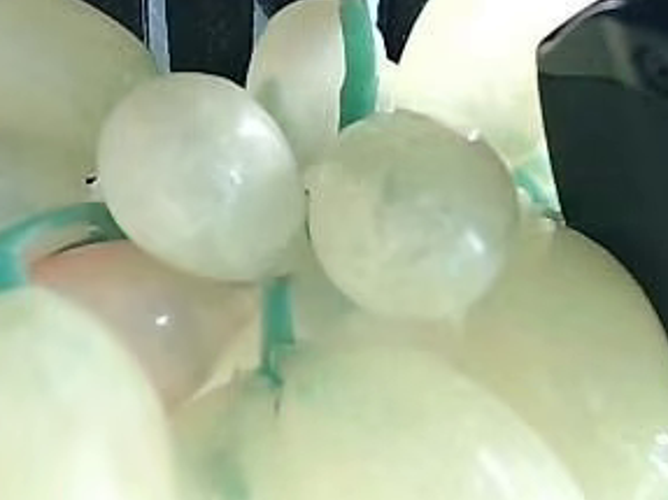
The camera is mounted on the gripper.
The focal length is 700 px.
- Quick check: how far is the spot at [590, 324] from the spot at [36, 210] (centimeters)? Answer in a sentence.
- The distance is about 6.4 cm.
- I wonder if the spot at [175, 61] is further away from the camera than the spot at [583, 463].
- Yes.
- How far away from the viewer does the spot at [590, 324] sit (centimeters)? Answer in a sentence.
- The camera is 7.8 cm from the spot at [590, 324].
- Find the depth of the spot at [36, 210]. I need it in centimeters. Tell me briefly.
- 8.2 cm, roughly.
